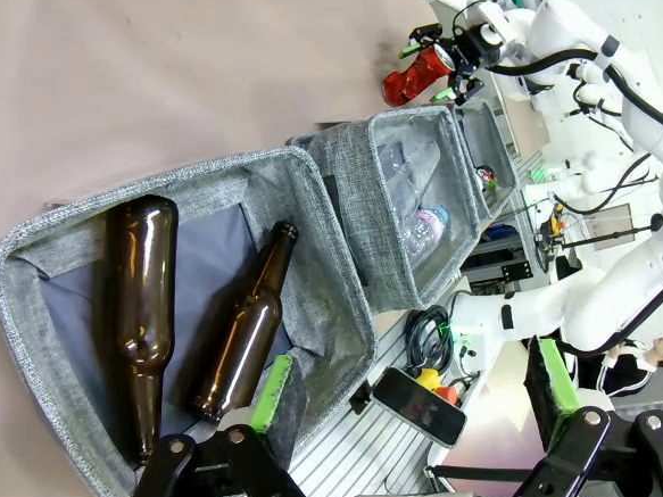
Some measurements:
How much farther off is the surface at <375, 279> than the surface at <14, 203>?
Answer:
By about 7.8 inches.
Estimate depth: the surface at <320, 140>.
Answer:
Around 17.1 inches.
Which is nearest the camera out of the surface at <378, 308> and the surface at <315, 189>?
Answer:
Closer: the surface at <315, 189>
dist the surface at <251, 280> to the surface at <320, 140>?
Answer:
My estimate is 6.7 inches.
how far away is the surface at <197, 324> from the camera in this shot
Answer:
Maybe 13.5 inches.
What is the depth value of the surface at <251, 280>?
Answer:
Close to 14.4 inches.
